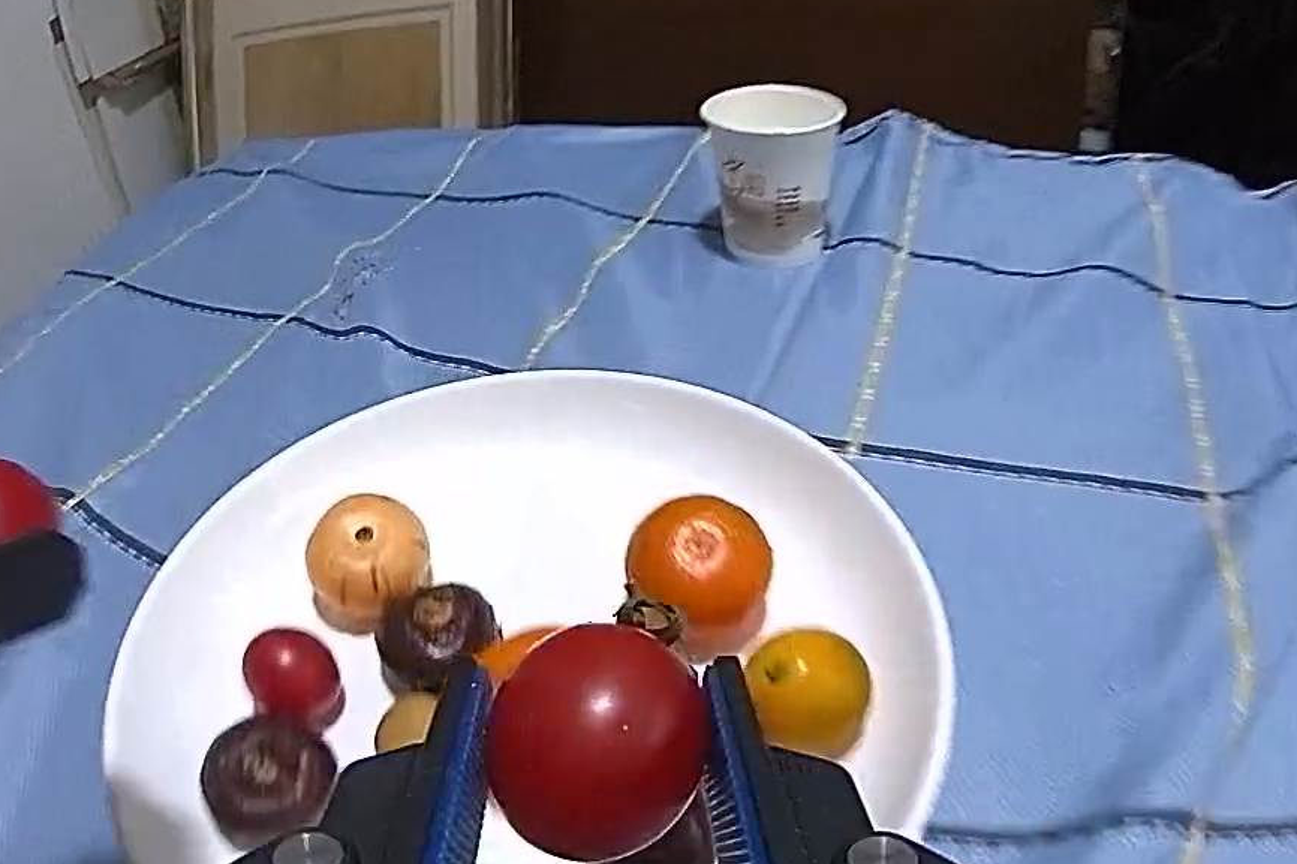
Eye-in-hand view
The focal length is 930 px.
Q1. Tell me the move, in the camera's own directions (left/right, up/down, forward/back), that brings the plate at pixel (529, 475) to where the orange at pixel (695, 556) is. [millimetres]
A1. right by 55, down by 22, back by 77

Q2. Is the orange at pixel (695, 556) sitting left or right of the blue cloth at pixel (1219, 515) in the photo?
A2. left

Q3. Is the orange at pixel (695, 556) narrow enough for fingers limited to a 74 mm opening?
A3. Yes.

